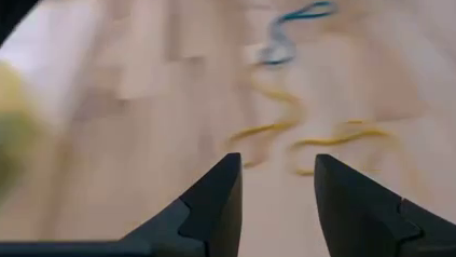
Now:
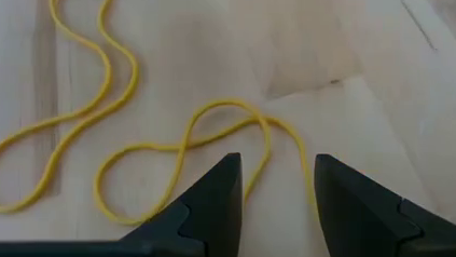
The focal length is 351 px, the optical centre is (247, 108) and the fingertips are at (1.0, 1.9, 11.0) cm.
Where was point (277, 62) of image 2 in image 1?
[380, 102]
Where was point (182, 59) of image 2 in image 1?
[326, 102]
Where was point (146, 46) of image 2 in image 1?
[305, 95]
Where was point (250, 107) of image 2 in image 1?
[366, 125]
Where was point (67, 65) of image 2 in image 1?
[260, 103]
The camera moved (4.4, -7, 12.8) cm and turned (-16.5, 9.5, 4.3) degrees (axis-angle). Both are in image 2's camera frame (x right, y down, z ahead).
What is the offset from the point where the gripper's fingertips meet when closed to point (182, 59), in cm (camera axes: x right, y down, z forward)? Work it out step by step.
Same point in image 1: (326, 102)
Lens distortion: small
Corrected for the turn = (326, 102) rotated by (16.5, -9.5, -4.3) degrees = (264, -5)
Disparity in x = 264 - 182 = 82 px
Pixels from centre = 264 - 247 = 17 px
Depth = (focal length * move right - pixels from centre * move ahead) / disparity = (351 * 4.4 - 17 * 12.8) / 82 = (1544.4 - 217.6) / 82 = 1326.8 / 82 = 16.2 cm
Right of the camera = (x - centre x) * depth / focal length = (182 - 247) * 16.2 / 351 = -3.0 cm
Down from the camera = (y - centre y) * depth / focal length = (59 - 108) * 16.2 / 351 = -2.3 cm
From the fingertips = (right, down, depth) - fingertips = (-3.0, -2.3, 16.2) - (1.0, 1.9, 11.0) = (-4.0, -4.2, 5.2) cm
Would closing now pinch that exact spot? no
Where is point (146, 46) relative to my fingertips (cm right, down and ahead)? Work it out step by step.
Same point in image 1: (305, 95)
Lens distortion: small
Corrected for the turn = (305, 95) rotated by (16.5, -9.5, -4.3) degrees = (242, -12)
Disparity in x = 242 - 146 = 96 px
Pixels from centre = 242 - 247 = -5 px
Depth = (focal length * move right - pixels from centre * move ahead) / disparity = (351 * 4.4 - (-5) * 12.8) / 96 = (1544.4 - (-64)) / 96 = 1608.4 / 96 = 16.8 cm
Right of the camera = (x - centre x) * depth / focal length = (146 - 247) * 16.8 / 351 = -4.8 cm
Down from the camera = (y - centre y) * depth / focal length = (46 - 108) * 16.8 / 351 = -3.0 cm
From the fingertips = (right, down, depth) - fingertips = (-4.8, -3.0, 16.8) - (1.0, 1.9, 11.0) = (-5.8, -4.9, 5.8) cm
Would closing now pinch that exact spot? no
